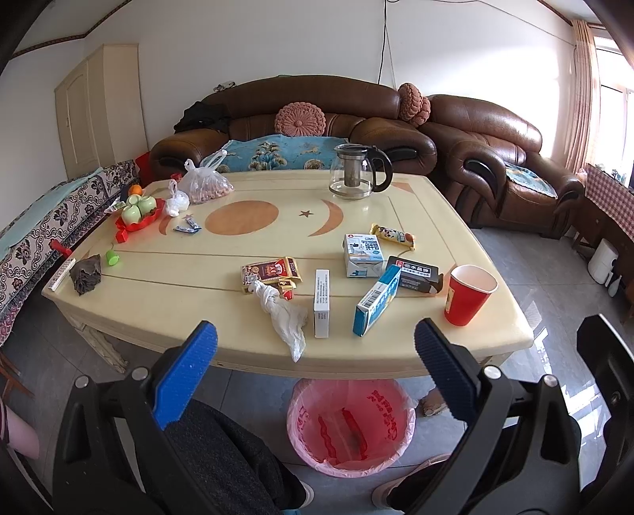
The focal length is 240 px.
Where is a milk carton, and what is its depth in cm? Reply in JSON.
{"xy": [363, 254], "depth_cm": 43.2}
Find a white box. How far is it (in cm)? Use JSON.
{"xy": [322, 303], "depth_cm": 31.6}
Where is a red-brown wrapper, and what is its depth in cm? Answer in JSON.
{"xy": [270, 271], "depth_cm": 43.0}
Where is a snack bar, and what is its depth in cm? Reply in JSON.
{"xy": [392, 236], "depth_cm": 51.7}
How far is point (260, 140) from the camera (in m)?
1.46
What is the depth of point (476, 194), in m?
1.29
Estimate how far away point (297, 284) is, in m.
0.44
